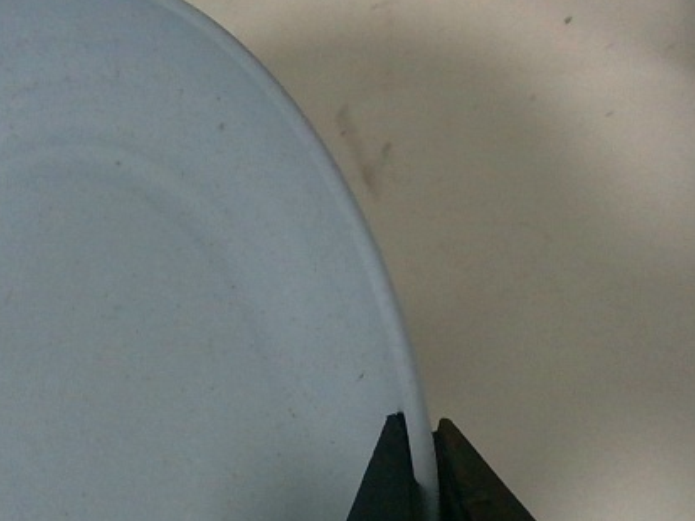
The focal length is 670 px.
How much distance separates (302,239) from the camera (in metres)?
0.119

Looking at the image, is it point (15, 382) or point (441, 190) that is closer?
point (15, 382)

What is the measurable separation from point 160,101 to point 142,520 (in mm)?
85

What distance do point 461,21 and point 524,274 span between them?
10.2cm

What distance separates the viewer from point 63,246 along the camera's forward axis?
0.154 metres

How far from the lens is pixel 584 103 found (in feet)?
0.725

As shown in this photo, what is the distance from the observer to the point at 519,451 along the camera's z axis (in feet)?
0.638

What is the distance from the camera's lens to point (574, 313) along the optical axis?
0.658 ft

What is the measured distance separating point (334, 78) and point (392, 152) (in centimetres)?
4.3

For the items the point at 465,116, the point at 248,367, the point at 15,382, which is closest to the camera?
the point at 248,367

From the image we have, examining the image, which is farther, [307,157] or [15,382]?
[15,382]

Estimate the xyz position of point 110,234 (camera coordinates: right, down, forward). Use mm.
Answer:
(-53, -6, 149)

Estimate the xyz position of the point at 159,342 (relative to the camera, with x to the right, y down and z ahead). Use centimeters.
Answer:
(-3.9, 1.7, 13.6)

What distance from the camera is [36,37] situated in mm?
153

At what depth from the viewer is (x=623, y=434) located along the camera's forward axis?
18.6cm

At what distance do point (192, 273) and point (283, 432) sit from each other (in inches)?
1.50

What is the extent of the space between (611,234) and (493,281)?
38 mm

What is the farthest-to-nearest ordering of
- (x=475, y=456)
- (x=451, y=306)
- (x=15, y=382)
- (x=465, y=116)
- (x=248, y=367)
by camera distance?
(x=465, y=116), (x=451, y=306), (x=15, y=382), (x=248, y=367), (x=475, y=456)

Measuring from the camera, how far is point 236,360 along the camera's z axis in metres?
0.128

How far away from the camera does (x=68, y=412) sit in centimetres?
14.4

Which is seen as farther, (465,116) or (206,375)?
(465,116)

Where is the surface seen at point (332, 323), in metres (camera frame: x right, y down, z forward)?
(-0.003, 0.011, 0.115)

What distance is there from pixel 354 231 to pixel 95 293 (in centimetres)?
7.8
